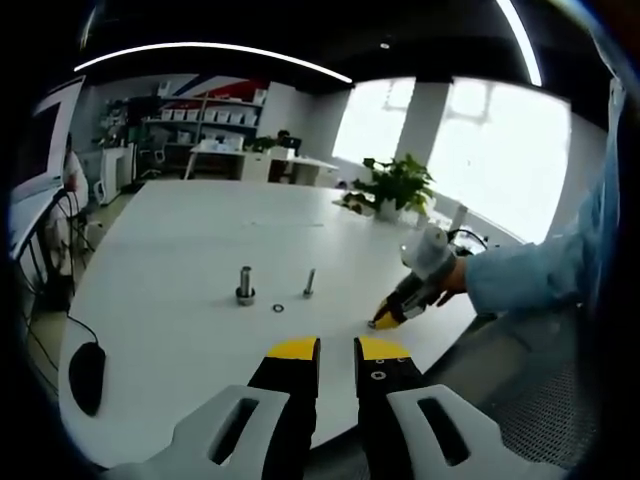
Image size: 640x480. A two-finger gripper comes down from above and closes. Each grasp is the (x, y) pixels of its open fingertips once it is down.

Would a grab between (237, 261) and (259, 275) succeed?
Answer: No

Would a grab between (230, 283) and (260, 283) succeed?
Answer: Yes

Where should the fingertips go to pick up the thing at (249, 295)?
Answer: [[234, 280], [256, 286]]

